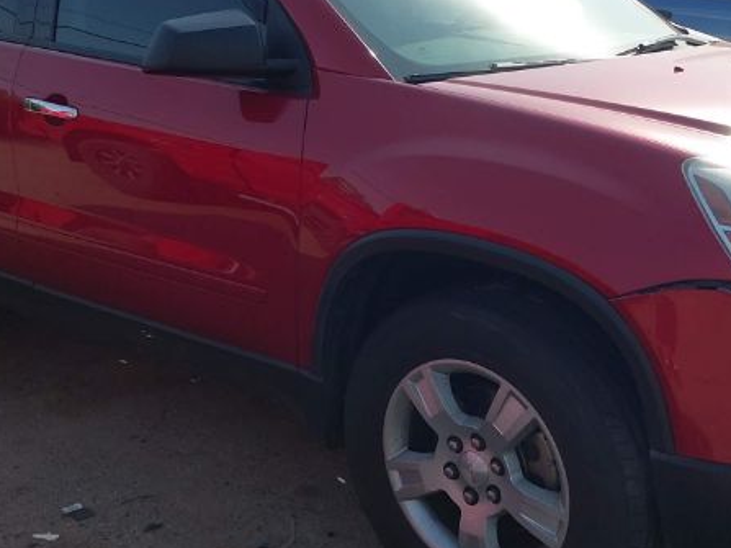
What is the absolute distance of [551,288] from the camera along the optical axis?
2.50 meters

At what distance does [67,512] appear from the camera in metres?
3.50

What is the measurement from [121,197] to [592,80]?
1.39m

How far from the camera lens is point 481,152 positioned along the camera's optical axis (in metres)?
2.61

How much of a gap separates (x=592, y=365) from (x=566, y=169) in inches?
17.2

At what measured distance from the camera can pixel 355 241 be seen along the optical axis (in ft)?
9.21

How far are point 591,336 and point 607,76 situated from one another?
817 mm

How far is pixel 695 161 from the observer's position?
93.4 inches

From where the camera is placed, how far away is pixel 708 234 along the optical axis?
7.51 feet

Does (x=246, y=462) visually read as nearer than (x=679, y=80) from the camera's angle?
No

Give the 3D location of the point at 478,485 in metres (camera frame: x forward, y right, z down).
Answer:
(2.76, 0.27, 0.51)

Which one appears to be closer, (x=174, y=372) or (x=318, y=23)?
(x=318, y=23)

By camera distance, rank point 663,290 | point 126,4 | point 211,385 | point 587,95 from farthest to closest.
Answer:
point 211,385
point 126,4
point 587,95
point 663,290

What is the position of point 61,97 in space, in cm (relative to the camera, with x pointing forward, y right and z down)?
(346, -91, -53)

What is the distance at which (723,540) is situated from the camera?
2.41 meters

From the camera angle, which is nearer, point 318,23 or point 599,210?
point 599,210

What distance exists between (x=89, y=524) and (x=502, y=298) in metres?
1.54

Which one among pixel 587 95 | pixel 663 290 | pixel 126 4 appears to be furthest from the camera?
pixel 126 4

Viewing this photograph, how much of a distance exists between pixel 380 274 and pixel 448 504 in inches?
24.5

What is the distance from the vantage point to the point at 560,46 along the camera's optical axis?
3333 millimetres

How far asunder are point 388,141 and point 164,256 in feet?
2.86

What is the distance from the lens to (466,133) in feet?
8.70

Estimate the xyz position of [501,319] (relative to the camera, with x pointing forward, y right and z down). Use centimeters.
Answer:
(259, 31, 10)
